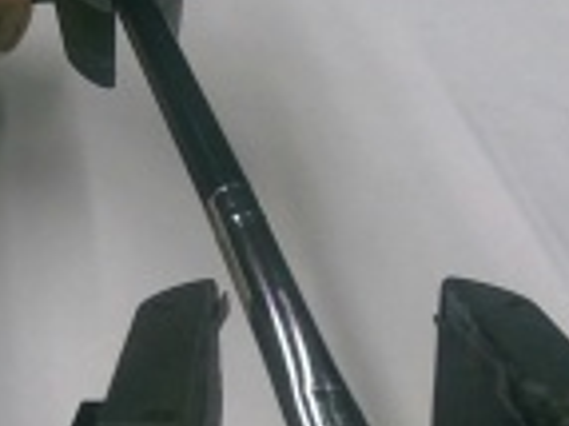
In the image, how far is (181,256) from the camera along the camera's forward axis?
1.002 feet

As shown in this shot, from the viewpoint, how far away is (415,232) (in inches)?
12.31

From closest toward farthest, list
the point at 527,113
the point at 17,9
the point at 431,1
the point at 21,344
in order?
1. the point at 21,344
2. the point at 17,9
3. the point at 527,113
4. the point at 431,1

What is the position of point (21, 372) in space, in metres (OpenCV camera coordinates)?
(-0.084, 0.051, 0.271)

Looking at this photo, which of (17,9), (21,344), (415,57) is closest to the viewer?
(21,344)

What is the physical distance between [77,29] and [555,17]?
29.2 cm

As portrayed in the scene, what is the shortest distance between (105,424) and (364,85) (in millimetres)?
314

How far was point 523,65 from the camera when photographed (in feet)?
1.251

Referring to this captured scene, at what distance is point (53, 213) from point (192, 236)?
2.15 inches

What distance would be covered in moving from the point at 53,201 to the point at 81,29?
16.9cm

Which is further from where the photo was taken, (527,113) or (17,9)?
(527,113)

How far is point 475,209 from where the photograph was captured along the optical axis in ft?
1.053

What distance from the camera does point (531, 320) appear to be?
0.300 ft

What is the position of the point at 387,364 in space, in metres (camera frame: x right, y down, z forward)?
(0.033, 0.048, 0.272)

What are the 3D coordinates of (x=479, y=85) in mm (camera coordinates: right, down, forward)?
(81, -52, 373)

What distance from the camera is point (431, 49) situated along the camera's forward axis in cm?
39.1

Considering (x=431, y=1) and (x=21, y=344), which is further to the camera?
(x=431, y=1)

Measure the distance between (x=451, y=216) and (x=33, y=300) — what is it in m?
0.151

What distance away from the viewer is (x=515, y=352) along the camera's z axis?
84mm

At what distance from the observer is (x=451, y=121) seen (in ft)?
1.169

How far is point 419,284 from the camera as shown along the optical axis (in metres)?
0.296

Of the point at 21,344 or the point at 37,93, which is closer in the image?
the point at 21,344

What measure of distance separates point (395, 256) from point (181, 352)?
225mm
